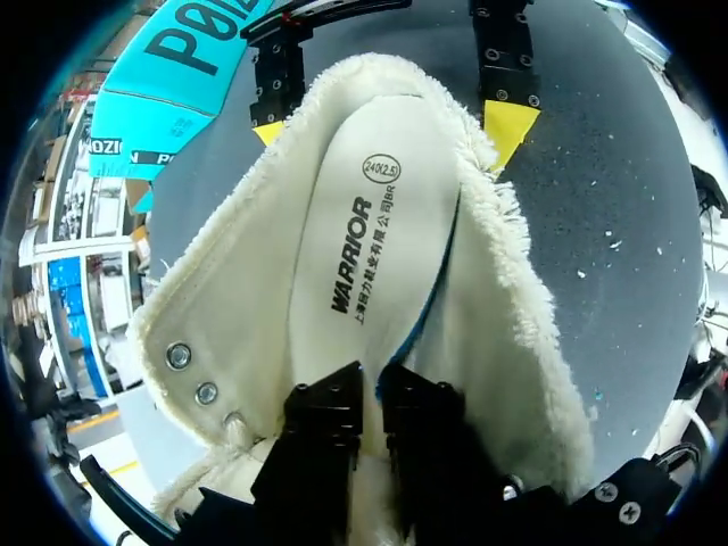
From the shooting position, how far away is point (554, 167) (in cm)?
7.6

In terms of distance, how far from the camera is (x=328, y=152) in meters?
0.098

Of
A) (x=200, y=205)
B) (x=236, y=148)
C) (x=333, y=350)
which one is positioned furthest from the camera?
(x=200, y=205)

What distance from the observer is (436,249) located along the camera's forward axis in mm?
90

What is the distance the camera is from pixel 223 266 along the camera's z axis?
0.233 ft

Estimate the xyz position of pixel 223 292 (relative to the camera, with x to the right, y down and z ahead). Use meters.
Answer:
(-0.054, 0.004, 0.074)

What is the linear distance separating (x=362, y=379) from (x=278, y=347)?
0.142 ft

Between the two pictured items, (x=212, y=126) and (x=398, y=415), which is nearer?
(x=398, y=415)

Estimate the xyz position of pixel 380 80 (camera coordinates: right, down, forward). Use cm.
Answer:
(0.2, -8.0, 7.0)

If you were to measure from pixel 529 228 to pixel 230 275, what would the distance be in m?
0.121

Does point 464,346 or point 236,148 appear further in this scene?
point 236,148

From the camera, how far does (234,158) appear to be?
0.157m

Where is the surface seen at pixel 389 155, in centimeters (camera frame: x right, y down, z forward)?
(0.6, -5.2, 8.9)

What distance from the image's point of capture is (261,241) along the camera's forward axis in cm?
8.3

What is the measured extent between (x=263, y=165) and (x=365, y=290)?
0.218ft

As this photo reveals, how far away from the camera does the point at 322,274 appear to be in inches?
4.25

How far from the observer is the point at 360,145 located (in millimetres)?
92

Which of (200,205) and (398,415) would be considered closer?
(398,415)

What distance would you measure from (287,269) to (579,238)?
13.5 centimetres

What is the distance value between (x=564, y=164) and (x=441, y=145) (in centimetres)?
6.1

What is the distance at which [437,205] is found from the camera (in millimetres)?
87

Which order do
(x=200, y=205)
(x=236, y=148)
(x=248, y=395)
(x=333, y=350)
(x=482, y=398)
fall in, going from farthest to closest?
(x=200, y=205) > (x=236, y=148) > (x=333, y=350) > (x=248, y=395) > (x=482, y=398)

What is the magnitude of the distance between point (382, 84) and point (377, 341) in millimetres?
113
